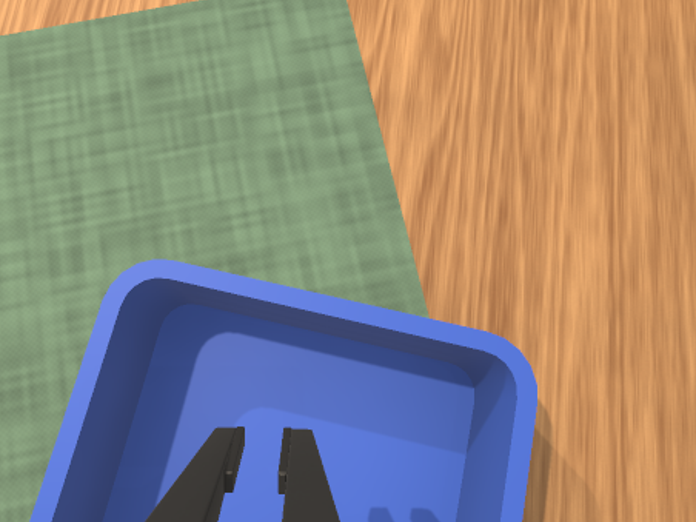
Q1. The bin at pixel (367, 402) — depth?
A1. 22.6 centimetres

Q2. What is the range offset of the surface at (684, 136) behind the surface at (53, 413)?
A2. 4.5 centimetres

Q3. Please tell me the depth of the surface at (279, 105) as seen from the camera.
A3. 25.9 centimetres

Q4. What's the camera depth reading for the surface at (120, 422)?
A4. 20.6 centimetres

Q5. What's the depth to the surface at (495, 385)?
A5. 20.3 centimetres

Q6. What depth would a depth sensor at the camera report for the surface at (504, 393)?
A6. 19.3 centimetres

